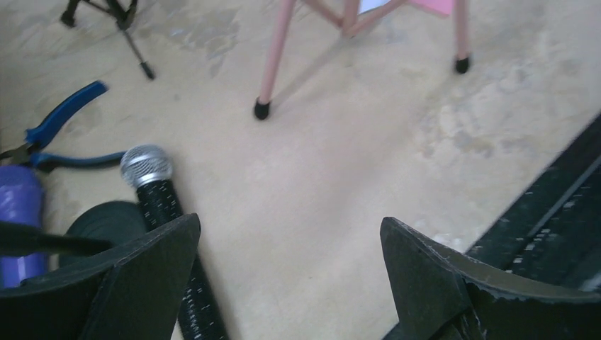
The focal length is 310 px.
Direction to move the gripper sideways, toward the blue-handled pliers near column 27, row 156: left.
Carrying the blue-handled pliers near column 27, row 156 to the black-silver microphone near column 147, row 168 means a horizontal move to the right in the frame.
To reach the purple microphone near column 21, row 193, the black-silver microphone near column 147, row 168 would have to move horizontally in the image, toward the left.
